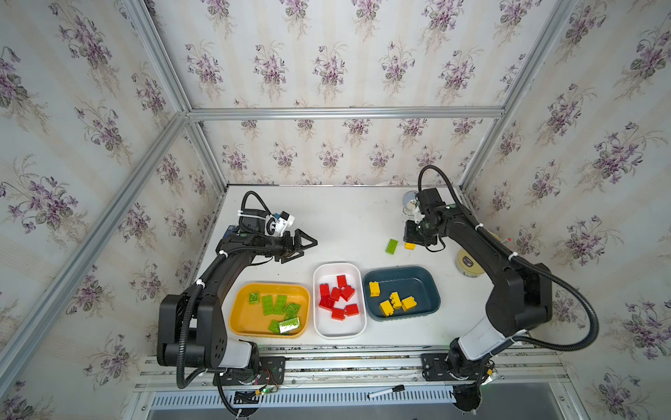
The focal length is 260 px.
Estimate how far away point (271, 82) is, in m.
0.951
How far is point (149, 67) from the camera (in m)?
0.790
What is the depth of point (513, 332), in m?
0.466
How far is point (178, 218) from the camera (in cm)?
94.0
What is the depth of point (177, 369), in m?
0.369
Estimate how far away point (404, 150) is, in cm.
116.2
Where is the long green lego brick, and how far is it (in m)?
(268, 300), 0.866 m
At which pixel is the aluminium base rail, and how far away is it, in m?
(375, 381), 0.733 m
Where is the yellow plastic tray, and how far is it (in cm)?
(247, 319), 83.3 cm
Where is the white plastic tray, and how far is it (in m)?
(339, 287), 0.899 m
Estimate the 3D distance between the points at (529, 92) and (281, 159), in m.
0.998
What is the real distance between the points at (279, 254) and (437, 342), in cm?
56.7
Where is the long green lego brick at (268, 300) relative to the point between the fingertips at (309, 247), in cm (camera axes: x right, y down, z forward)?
-14.5, 18.7, 5.0
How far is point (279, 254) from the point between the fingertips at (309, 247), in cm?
10.7
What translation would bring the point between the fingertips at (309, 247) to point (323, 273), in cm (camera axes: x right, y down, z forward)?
3.9, 10.4, 8.2
